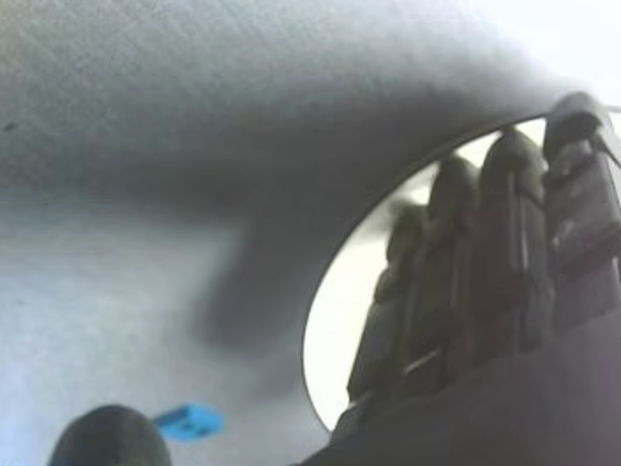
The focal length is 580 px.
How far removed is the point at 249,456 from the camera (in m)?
0.474

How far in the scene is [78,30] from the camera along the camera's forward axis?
5.03 inches

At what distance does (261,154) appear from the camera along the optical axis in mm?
176

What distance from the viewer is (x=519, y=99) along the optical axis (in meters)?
0.191

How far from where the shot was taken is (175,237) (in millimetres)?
197

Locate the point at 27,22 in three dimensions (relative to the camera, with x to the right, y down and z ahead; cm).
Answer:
(-5.4, -4.0, 12.3)

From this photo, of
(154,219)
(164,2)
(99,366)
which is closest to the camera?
(164,2)

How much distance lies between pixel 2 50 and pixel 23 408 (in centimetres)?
19.6

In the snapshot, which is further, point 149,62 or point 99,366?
point 99,366

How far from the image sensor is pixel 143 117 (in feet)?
0.499

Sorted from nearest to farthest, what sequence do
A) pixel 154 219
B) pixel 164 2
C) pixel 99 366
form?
pixel 164 2 < pixel 154 219 < pixel 99 366

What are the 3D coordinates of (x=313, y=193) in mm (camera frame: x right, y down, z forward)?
(1, -13, 199)

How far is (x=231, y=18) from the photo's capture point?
0.447ft

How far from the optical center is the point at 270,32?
0.468 feet

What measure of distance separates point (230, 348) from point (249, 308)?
0.127 ft

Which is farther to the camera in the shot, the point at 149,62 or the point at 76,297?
the point at 76,297

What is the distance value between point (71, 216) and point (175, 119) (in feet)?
0.147

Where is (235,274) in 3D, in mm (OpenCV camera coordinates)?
(-29, 16, 228)

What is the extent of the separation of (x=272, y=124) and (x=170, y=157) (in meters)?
0.029

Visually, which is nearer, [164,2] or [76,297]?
[164,2]

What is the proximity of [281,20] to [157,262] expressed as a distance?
99 millimetres

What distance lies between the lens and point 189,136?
0.162 meters

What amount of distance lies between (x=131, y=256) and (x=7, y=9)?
93 millimetres
